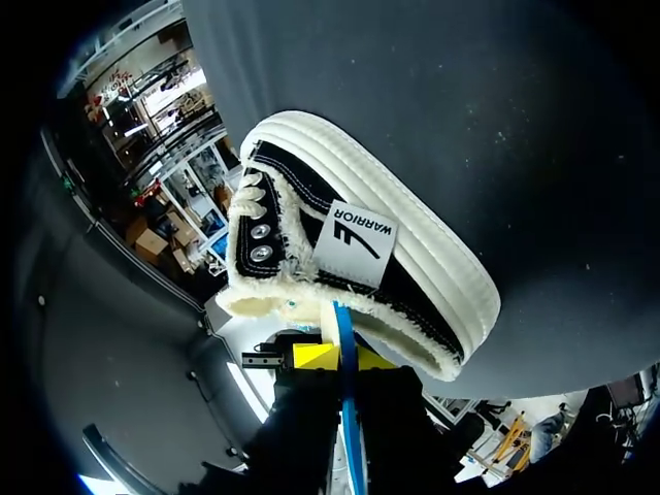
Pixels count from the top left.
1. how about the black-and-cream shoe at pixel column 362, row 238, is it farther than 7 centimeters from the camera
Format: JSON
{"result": true}
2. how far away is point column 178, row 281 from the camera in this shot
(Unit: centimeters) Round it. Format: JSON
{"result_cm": 278}
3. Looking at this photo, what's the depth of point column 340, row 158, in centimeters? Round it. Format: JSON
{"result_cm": 11}
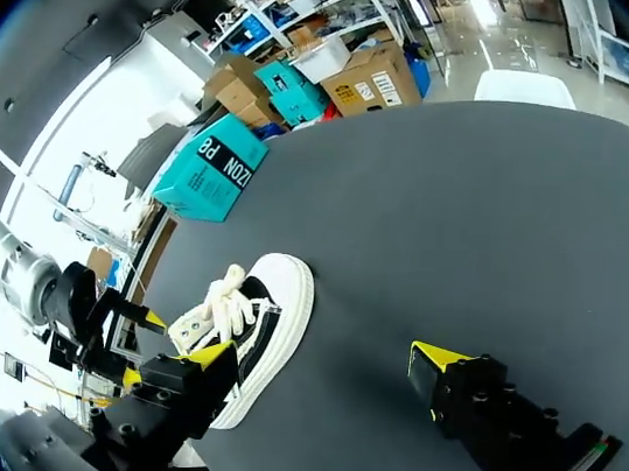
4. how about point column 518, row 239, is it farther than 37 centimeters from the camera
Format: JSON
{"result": false}
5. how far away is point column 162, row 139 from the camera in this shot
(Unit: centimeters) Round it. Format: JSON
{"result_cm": 255}
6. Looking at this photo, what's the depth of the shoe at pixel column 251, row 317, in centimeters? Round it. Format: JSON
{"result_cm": 24}
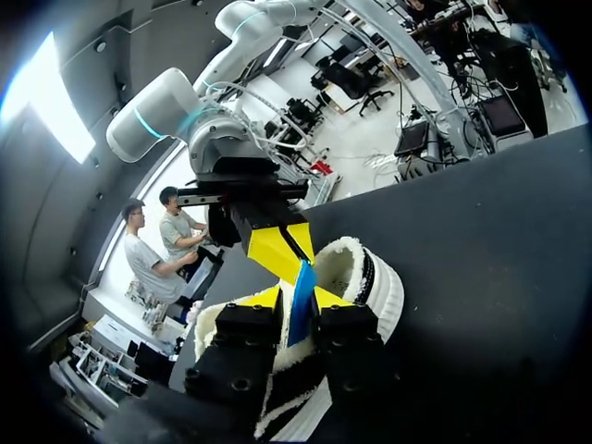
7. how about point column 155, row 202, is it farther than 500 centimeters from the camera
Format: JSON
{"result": false}
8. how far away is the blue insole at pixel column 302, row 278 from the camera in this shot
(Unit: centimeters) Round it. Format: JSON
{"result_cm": 10}
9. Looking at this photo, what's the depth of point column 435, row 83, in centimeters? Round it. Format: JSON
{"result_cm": 52}
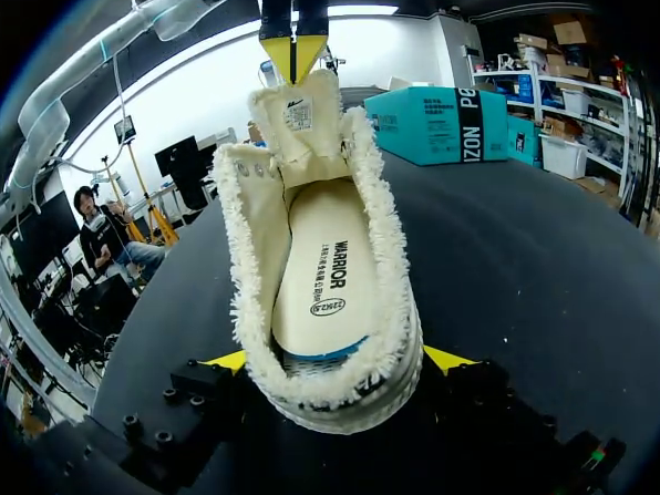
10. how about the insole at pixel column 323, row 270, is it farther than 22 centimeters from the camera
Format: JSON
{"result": false}
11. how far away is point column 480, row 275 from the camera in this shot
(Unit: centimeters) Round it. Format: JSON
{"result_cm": 14}
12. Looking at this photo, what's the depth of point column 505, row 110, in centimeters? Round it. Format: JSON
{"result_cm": 31}
